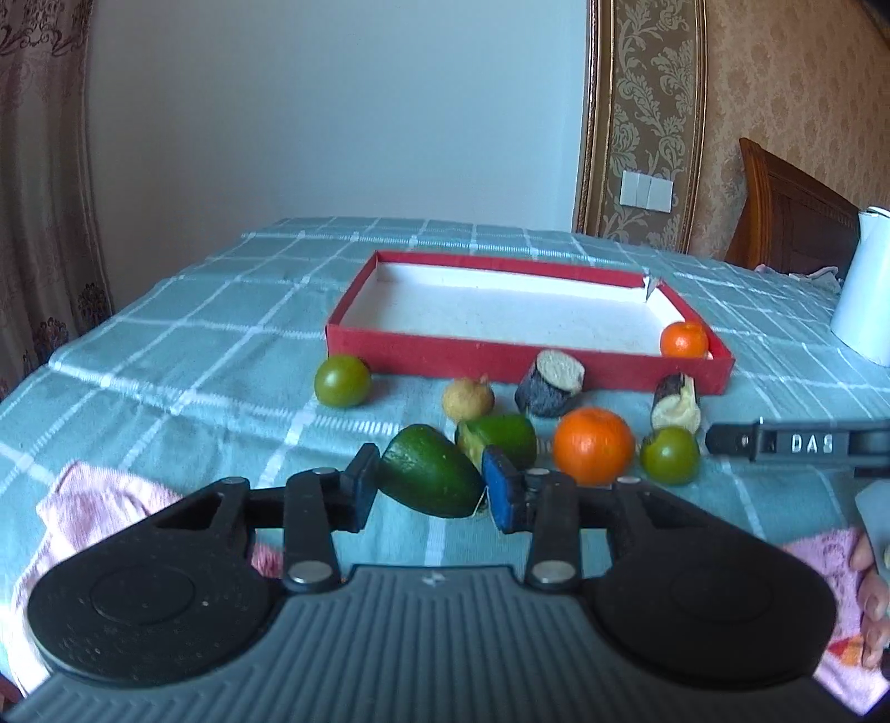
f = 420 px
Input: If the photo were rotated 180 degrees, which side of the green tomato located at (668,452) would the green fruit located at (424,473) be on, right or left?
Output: right
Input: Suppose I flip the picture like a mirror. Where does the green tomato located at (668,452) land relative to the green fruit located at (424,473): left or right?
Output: left
